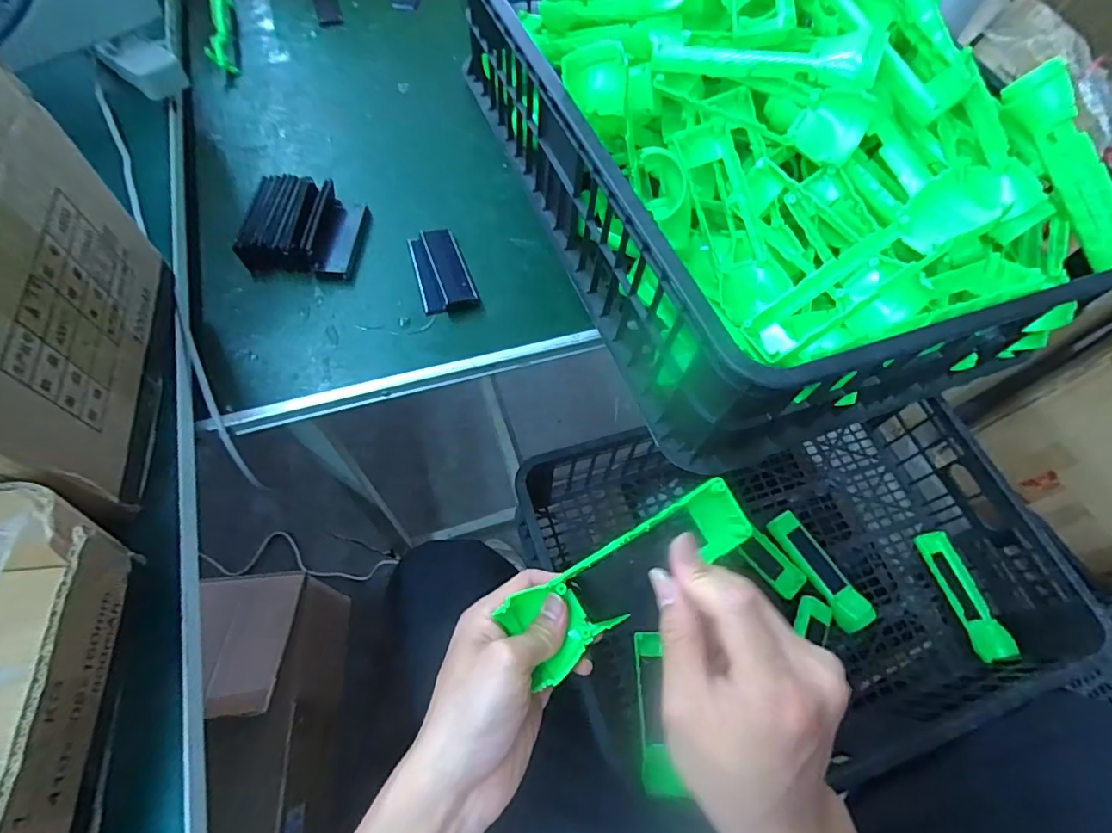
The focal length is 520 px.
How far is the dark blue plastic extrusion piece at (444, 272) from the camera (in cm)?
48.8
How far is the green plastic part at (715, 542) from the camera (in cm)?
31.3
